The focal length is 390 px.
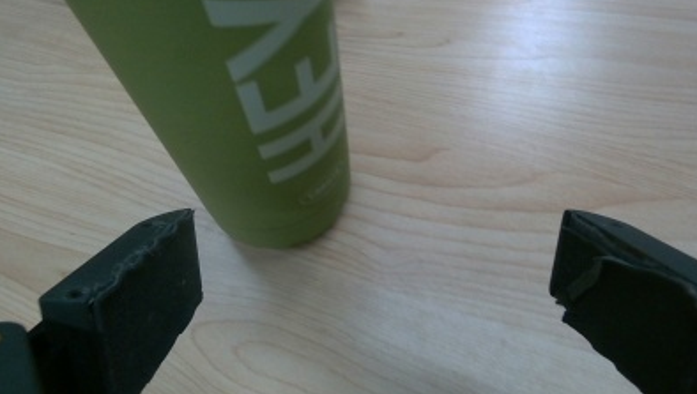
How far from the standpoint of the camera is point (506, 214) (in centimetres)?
18.1

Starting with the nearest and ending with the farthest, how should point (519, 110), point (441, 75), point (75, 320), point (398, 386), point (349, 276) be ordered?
1. point (75, 320)
2. point (398, 386)
3. point (349, 276)
4. point (519, 110)
5. point (441, 75)

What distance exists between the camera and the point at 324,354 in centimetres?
15.2

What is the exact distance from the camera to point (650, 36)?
0.24 metres

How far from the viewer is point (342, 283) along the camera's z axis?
168 millimetres

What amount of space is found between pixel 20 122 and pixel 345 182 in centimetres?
23.1

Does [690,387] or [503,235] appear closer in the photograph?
[690,387]

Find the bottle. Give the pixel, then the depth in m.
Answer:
[241,112], 0.107 m

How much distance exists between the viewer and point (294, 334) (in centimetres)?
15.7

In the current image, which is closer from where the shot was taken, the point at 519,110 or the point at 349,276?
the point at 349,276

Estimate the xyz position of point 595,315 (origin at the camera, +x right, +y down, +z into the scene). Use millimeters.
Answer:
(49, 23, 76)

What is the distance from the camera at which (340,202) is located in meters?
0.18

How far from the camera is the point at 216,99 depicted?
0.10 meters

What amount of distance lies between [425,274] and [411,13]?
20.3 cm

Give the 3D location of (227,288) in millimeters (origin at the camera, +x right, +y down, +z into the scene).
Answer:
(-54, 41, 171)

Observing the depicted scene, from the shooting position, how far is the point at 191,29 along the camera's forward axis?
0.09m

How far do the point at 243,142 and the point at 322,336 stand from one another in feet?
0.28

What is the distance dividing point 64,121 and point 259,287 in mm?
186
